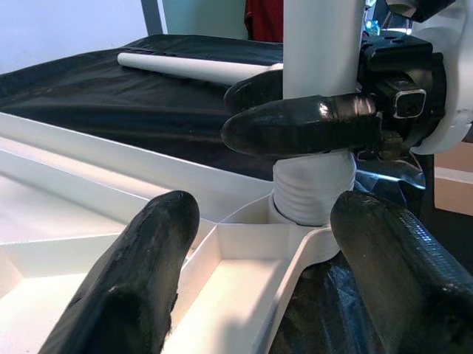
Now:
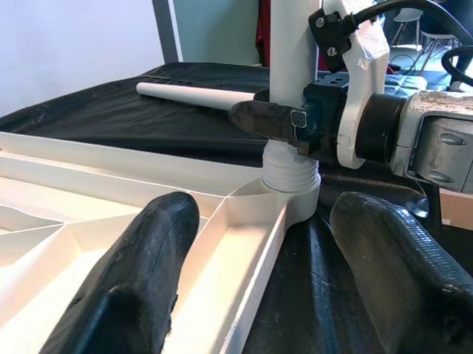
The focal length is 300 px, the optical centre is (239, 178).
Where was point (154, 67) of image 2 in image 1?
[136, 39]
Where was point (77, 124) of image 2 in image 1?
[50, 94]
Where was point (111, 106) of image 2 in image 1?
[88, 77]
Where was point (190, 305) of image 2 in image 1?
hidden
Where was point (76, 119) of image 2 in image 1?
[49, 89]
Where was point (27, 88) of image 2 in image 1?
out of view
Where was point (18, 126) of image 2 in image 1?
out of view
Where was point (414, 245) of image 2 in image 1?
on the gripper
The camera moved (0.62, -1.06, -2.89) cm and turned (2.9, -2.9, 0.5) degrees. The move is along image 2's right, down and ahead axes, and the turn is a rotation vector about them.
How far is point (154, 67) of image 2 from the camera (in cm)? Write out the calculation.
Match in image 1: (136, 39)
Lens distortion: small
Without the rotation = (136, 39) rotated by (-2.9, 2.9, -0.5) degrees = (154, 60)
Shift in y = 60 - 67 = -7 px, too small to triangulate
Depth by eye ~ 87.2 cm
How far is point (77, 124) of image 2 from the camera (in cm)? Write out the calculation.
Match in image 1: (50, 94)
Lens distortion: small
Without the rotation = (50, 94) rotated by (-2.9, 2.9, -0.5) degrees = (72, 114)
Shift in y = 114 - 124 = -10 px
Pixels from centre = 114 - 178 = -64 px
Depth = (focal length * move down - pixels from centre * move ahead) / shift = (300 * (-1.06) - (-64) * (-2.89)) / (-10) = (-318 - 184.96) / (-10) = -502.96 / (-10) = 50.3 cm
